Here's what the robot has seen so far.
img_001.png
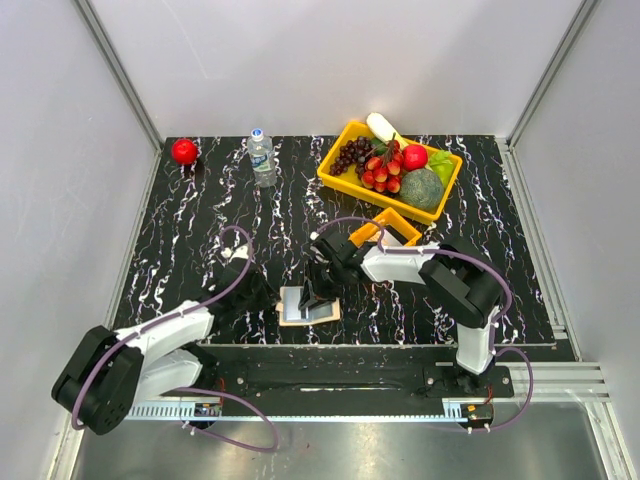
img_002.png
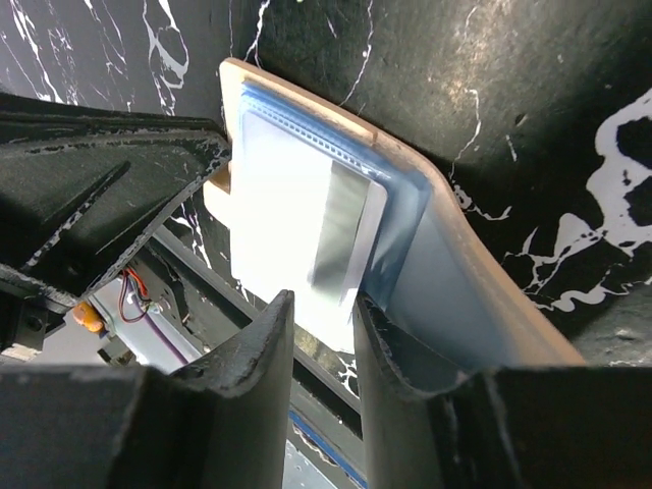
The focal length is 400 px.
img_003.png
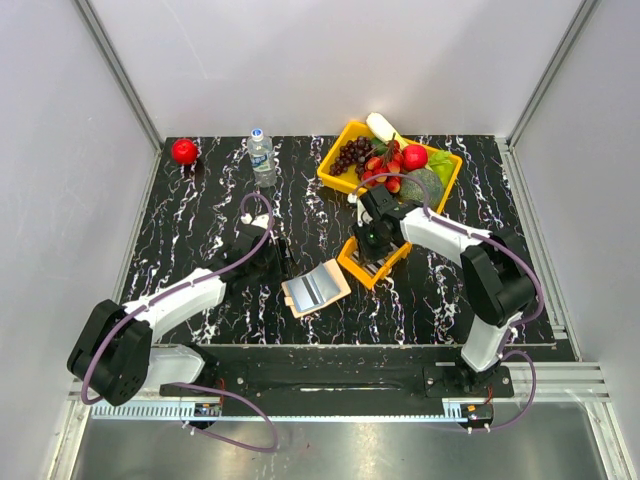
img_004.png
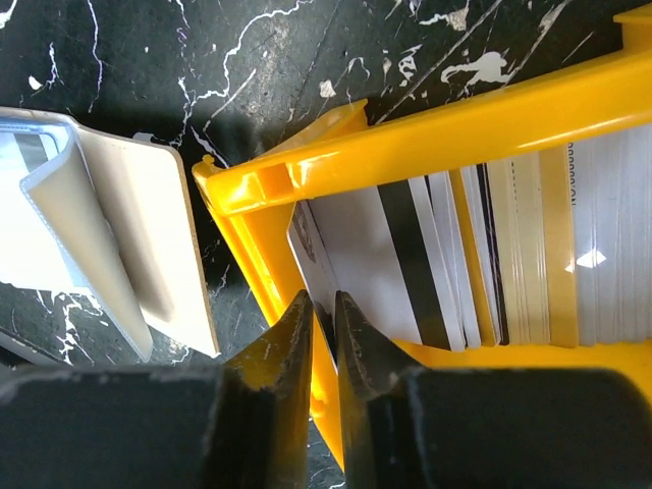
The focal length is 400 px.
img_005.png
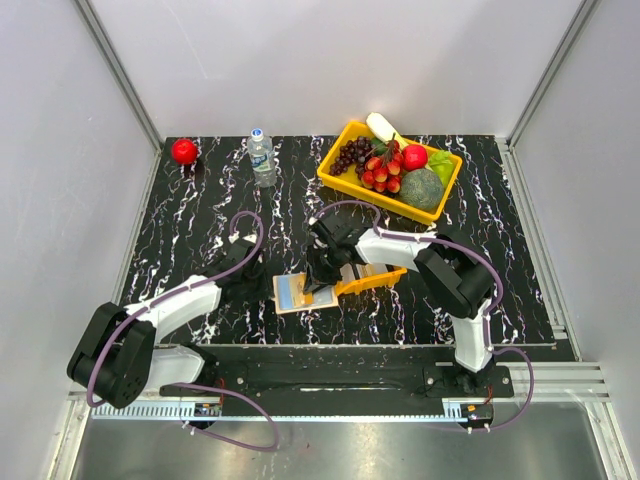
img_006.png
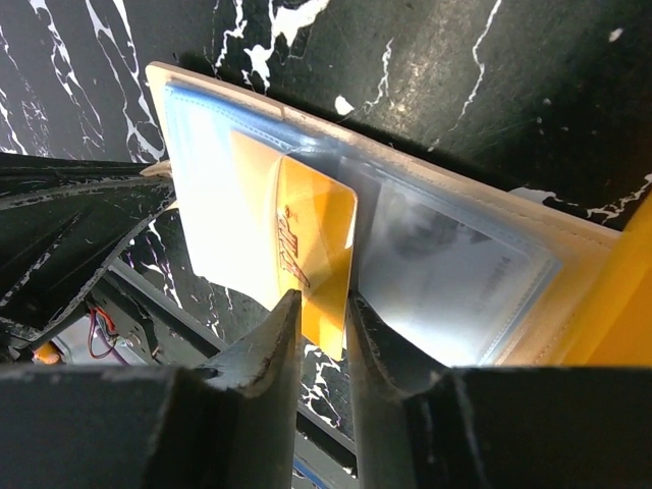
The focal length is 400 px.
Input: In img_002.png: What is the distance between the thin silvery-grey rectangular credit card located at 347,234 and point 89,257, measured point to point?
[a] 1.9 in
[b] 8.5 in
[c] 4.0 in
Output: [c]
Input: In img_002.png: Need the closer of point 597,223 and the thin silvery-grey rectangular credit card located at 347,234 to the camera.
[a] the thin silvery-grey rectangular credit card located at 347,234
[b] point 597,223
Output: [b]
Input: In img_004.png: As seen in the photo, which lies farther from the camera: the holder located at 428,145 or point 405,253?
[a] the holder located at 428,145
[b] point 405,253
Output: [b]
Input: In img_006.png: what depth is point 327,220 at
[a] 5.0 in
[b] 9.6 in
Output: [a]
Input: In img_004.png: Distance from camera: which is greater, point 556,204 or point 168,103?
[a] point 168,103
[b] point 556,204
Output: [a]
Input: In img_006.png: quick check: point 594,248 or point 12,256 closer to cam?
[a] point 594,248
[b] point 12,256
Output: [a]
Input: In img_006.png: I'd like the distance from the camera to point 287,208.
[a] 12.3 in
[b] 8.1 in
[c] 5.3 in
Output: [c]
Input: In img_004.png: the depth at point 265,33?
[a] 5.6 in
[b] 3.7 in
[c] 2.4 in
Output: [a]
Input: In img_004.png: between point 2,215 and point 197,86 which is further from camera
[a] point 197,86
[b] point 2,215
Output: [b]
